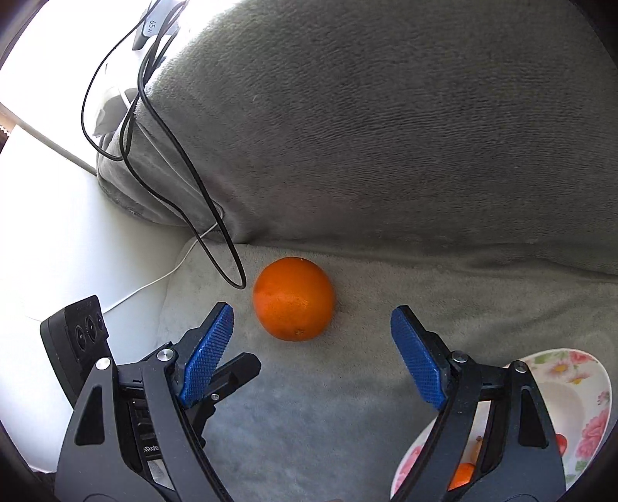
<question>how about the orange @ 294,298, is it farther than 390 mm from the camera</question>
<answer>no</answer>
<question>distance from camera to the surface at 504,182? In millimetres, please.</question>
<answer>81 mm</answer>
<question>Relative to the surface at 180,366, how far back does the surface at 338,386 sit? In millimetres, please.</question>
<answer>102 mm</answer>
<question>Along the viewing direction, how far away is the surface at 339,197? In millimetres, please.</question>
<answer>145 mm</answer>
